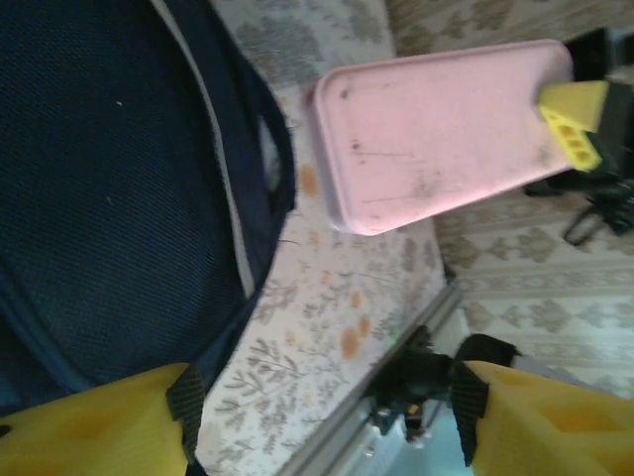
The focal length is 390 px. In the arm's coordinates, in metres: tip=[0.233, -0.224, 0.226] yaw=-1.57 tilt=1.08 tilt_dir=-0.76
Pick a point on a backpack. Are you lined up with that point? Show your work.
Backpack: pixel (149, 174)
Spot straight below the gripper: (128, 363)
Offset right in the picture ≈ 0.002 m
Offset up in the picture ≈ 0.084 m
Picture right, in the arm's axes = (cos(yaw), sin(yaw)) = (cos(-1.57), sin(-1.57)) = (0.001, -1.000)
Picture up, in the arm's axes = (-sin(yaw), cos(yaw)) = (1.000, 0.001)
Move = offset right × picture right + offset up × picture up = 0.002 × (0.001, -1.000) + 0.084 × (1.000, 0.001) = (0.084, -0.002) m
Goal = tip + move = (0.233, -0.224) + (0.084, -0.002) = (0.317, -0.226) m
Length of the move = √(0.084² + (-0.002)²) = 0.084 m
Lined up (within 0.02 m)? 0.084 ≥ 0.02, so no
